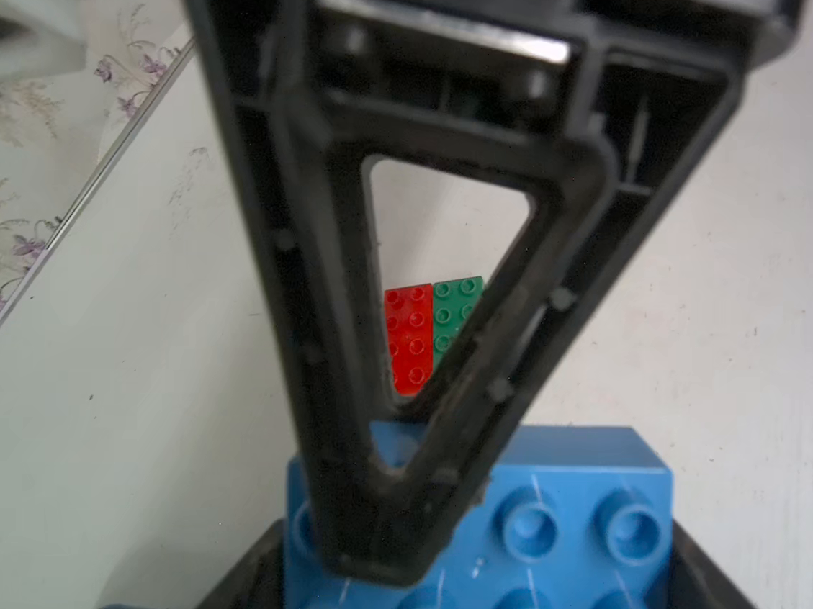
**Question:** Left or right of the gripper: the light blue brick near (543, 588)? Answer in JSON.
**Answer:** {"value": "right"}

